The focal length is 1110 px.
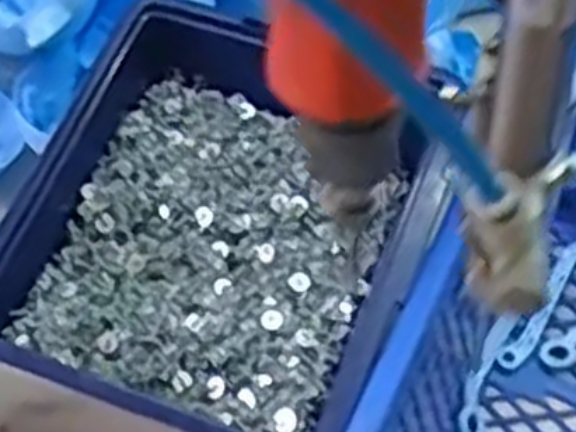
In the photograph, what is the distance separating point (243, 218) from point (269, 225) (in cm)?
1.1

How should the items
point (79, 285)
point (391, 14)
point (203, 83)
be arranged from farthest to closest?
point (203, 83)
point (79, 285)
point (391, 14)

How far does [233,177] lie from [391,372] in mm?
113

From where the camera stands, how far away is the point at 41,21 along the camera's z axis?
44.3 cm

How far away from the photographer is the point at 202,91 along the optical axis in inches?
18.21

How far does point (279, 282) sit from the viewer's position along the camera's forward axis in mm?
419

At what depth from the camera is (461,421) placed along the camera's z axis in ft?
1.366

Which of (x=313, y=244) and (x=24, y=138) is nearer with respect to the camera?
(x=313, y=244)

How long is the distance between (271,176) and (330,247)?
3.8cm

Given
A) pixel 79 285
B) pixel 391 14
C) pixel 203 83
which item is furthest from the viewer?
pixel 203 83

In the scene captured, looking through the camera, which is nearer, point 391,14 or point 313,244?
point 391,14

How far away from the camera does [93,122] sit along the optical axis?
43.3 centimetres

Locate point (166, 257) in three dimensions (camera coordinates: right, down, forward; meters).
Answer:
(-0.047, 0.016, 0.430)

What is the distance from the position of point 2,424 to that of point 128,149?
0.116 m

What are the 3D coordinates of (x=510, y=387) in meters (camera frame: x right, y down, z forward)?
(0.085, 0.065, 0.434)

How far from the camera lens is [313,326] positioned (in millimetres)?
406

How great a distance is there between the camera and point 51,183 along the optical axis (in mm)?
420

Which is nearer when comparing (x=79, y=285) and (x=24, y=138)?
(x=79, y=285)

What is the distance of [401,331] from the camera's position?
0.375m

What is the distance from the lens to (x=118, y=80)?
449 mm

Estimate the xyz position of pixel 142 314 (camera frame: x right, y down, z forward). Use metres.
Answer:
(-0.054, 0.036, 0.411)

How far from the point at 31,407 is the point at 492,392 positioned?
0.579 feet

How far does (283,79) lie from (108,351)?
0.630 feet
